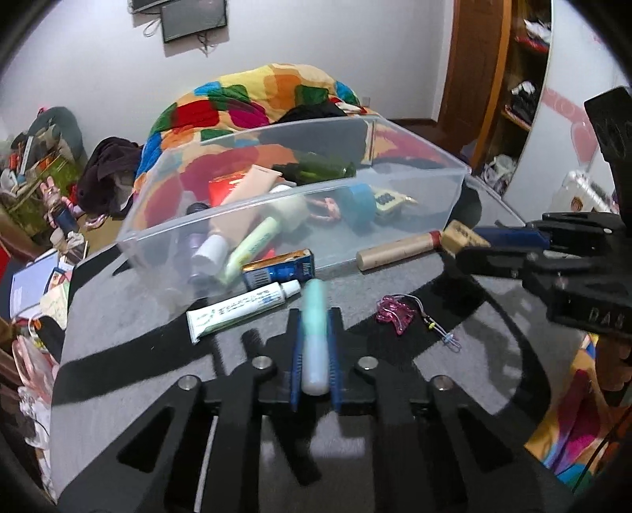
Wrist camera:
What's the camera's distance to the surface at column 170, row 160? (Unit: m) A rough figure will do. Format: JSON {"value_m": 0.21}
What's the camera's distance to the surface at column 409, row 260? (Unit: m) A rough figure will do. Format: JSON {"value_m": 0.19}
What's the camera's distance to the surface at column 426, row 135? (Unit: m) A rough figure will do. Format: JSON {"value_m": 1.88}
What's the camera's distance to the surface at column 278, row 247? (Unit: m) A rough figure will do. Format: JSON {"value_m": 0.16}
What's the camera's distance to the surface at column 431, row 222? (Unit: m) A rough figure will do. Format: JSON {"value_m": 0.19}
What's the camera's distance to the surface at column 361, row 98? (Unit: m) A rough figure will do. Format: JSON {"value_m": 1.69}
